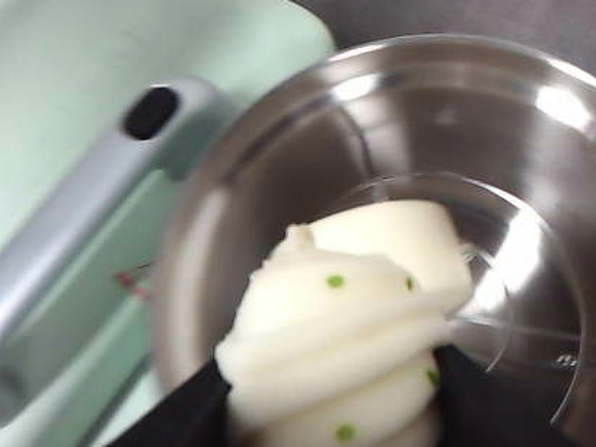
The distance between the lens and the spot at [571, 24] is 14.1 inches.
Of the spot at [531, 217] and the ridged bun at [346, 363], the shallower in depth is the ridged bun at [346, 363].
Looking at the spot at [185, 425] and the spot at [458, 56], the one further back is the spot at [458, 56].
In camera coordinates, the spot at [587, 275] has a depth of 8.7 inches.
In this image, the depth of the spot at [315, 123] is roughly 8.4 inches.
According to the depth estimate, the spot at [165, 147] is 9.2 inches from the camera.
